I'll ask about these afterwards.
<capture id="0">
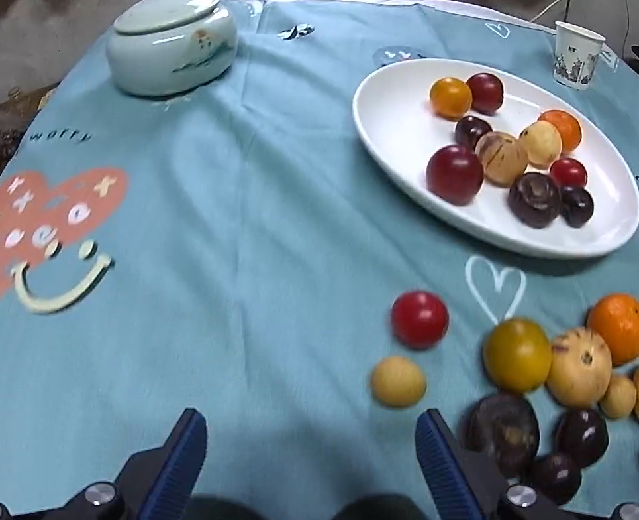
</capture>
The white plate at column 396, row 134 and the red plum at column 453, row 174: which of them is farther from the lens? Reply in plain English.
Given the white plate at column 396, row 134 and the red plum at column 453, row 174, the farther one from the lens is the white plate.
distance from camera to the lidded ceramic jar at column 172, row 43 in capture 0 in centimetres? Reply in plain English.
The depth at the lidded ceramic jar at column 172, row 43 in capture 0 is 31.3 cm.
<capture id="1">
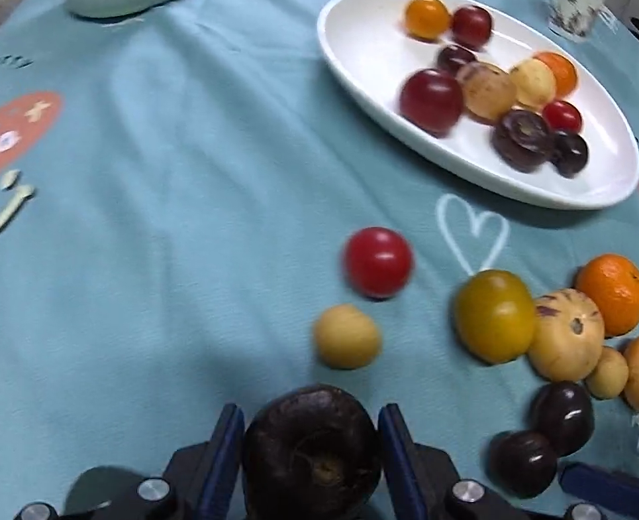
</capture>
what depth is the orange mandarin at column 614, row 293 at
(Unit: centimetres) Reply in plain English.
The orange mandarin at column 614, row 293 lies at roughly 17.0 cm from the camera.
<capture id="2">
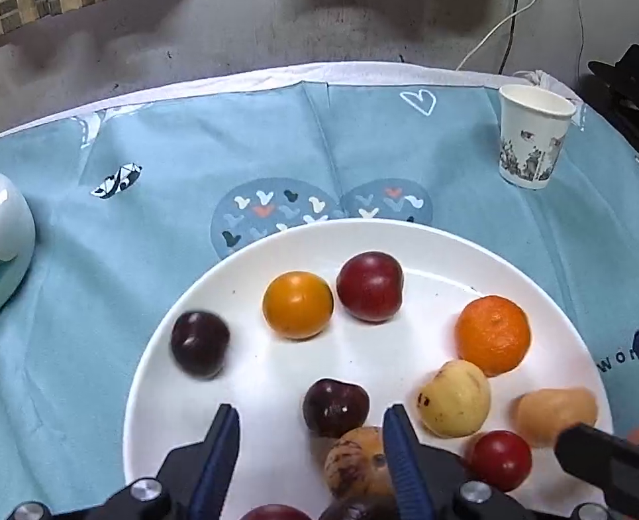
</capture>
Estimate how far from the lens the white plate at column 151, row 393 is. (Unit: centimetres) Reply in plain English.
Along the camera's viewing axis, the white plate at column 151, row 393 is 18.0 cm out.
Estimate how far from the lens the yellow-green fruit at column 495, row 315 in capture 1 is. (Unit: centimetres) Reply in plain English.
Seen from the camera, the yellow-green fruit at column 495, row 315 in capture 1 lies at a depth of 15.5 cm.
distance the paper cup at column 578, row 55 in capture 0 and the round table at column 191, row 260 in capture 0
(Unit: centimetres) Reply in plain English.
The Euclidean distance from the paper cup at column 578, row 55 in capture 0 to the round table at column 191, row 260 in capture 0 measures 51.3 cm.
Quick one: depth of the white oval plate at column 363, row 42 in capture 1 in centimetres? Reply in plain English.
The range from the camera to the white oval plate at column 363, row 42 in capture 1 is 27.3 cm.
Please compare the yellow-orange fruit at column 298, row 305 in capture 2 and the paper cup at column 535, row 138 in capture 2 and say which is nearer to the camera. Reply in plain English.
The nearer to the camera, of the yellow-orange fruit at column 298, row 305 in capture 2 and the paper cup at column 535, row 138 in capture 2, is the yellow-orange fruit.
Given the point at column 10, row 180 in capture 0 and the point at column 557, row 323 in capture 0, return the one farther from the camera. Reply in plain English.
As for the point at column 10, row 180 in capture 0 and the point at column 557, row 323 in capture 0, the farther away is the point at column 10, row 180 in capture 0.
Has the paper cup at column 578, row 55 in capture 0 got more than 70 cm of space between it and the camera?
nope
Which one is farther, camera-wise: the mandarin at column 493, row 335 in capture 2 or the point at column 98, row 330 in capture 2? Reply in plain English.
Seen from the camera, of the mandarin at column 493, row 335 in capture 2 and the point at column 98, row 330 in capture 2 the further one is the point at column 98, row 330 in capture 2.
